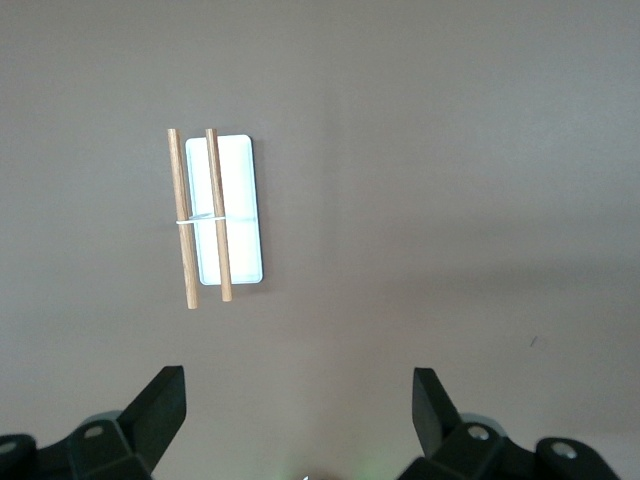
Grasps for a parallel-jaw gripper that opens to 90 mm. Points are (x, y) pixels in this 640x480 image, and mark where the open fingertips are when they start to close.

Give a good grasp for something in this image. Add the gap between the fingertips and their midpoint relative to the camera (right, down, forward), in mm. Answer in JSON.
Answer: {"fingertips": [[217, 270], [239, 268]], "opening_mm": 37, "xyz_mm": [-147, 38, 602]}

